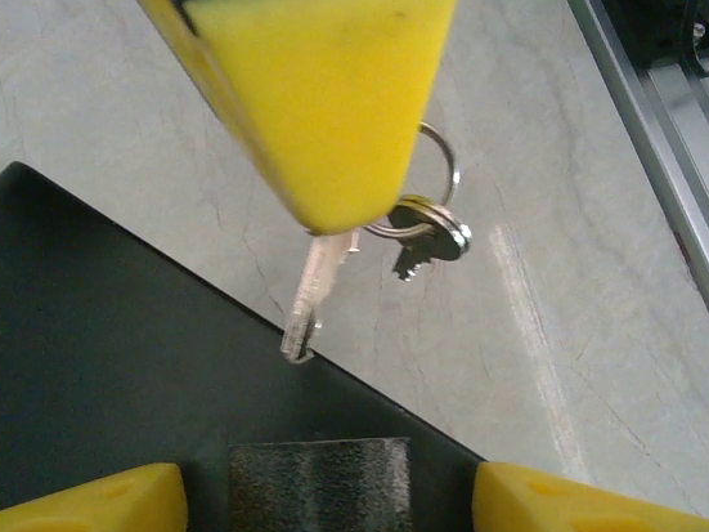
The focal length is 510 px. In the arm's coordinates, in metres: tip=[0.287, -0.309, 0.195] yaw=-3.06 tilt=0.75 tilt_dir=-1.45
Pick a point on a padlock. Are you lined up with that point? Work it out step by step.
Padlock: pixel (321, 517)
Where the gripper would land if lowered straight down: (327, 490)
Gap right in the picture ≈ -0.001 m
Gap up in the picture ≈ -0.004 m
Picture right, in the arm's axes = (cos(yaw), sin(yaw)) = (cos(-3.06), sin(-3.06)) = (-0.997, -0.082)
Picture up, in the arm's axes = (-sin(yaw), cos(yaw)) = (0.082, -0.997)
Move = gap right × picture right + gap up × picture up = -0.001 × (-0.997, -0.082) + (-0.004) × (0.082, -0.997) = (0.001, 0.004) m
Goal = tip + move = (0.287, -0.309) + (0.001, 0.004) = (0.288, -0.305) m
Distance to move = √(0.001² + 0.004²) = 0.004 m
Lined up (within 0.02 m)? 0.004 < 0.02, so yes
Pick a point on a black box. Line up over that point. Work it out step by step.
Black box: pixel (73, 376)
Where the gripper would land if lowered straight down: (327, 490)
Gap right in the picture ≈ -0.052 m
Gap up in the picture ≈ 0.022 m
Picture right, in the arm's axes = (cos(yaw), sin(yaw)) = (cos(-3.06), sin(-3.06)) = (-0.997, -0.082)
Picture up, in the arm's axes = (-sin(yaw), cos(yaw)) = (0.082, -0.997)
Move = gap right × picture right + gap up × picture up = -0.052 × (-0.997, -0.082) + 0.022 × (0.082, -0.997) = (0.054, -0.018) m
Goal = tip + move = (0.287, -0.309) + (0.054, -0.018) = (0.341, -0.327) m
Distance to move = √(0.054² + (-0.018)²) = 0.057 m
Lined up to begin with (within 0.02 m)? 0.057 ≥ 0.02, so no
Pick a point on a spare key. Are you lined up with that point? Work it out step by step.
Spare key: pixel (429, 228)
Where the gripper would land if lowered straight down: (327, 490)
Gap right in the picture ≈ 0.019 m
Gap up in the picture ≈ 0.046 m
Picture right, in the arm's axes = (cos(yaw), sin(yaw)) = (cos(-3.06), sin(-3.06)) = (-0.997, -0.082)
Picture up, in the arm's axes = (-sin(yaw), cos(yaw)) = (0.082, -0.997)
Move = gap right × picture right + gap up × picture up = 0.019 × (-0.997, -0.082) + 0.046 × (0.082, -0.997) = (-0.015, -0.047) m
Goal = tip + move = (0.287, -0.309) + (-0.015, -0.047) = (0.272, -0.356) m
Distance to move = √((-0.015)² + (-0.047)²) = 0.049 m
Lined up (within 0.02 m)? 0.049 ≥ 0.02, so no
